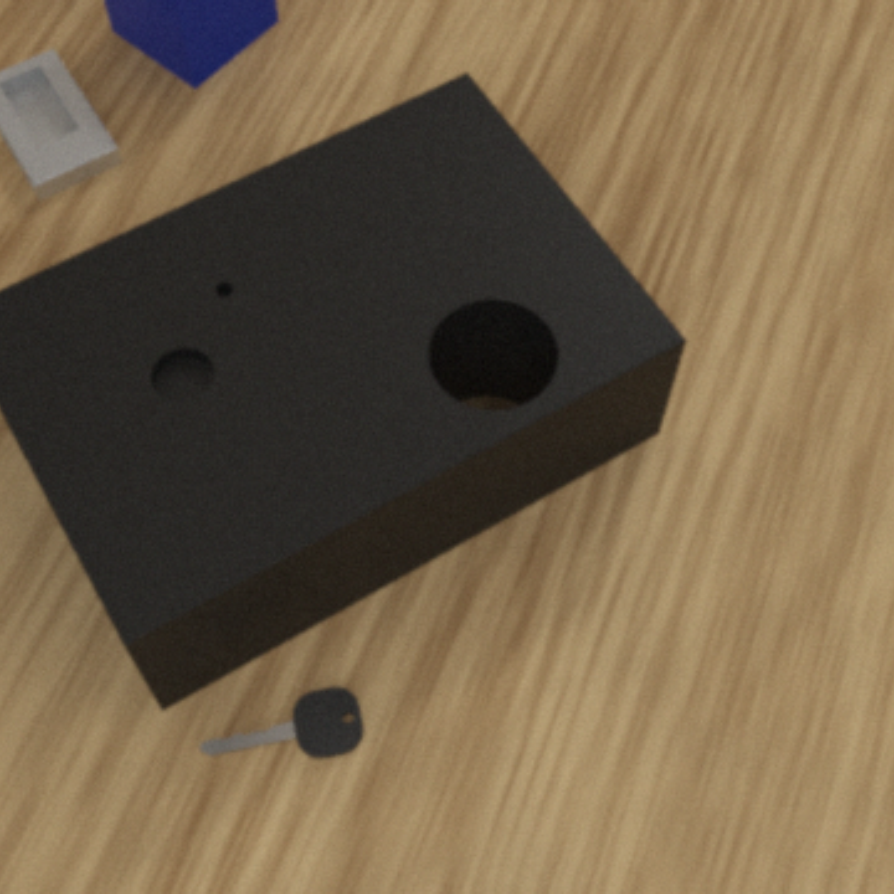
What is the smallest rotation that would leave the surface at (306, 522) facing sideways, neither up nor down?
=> 90 degrees.
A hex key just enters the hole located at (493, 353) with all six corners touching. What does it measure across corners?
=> 4.4 centimeters.
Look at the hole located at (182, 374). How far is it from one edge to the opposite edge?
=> 2.1 centimeters.
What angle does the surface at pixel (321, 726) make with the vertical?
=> 90 degrees.
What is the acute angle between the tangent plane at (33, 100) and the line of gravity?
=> 90 degrees.
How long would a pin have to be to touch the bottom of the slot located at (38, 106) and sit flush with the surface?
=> 0.7 centimeters.
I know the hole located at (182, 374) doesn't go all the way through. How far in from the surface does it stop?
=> 0.6 centimeters.
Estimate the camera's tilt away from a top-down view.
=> 28 degrees.
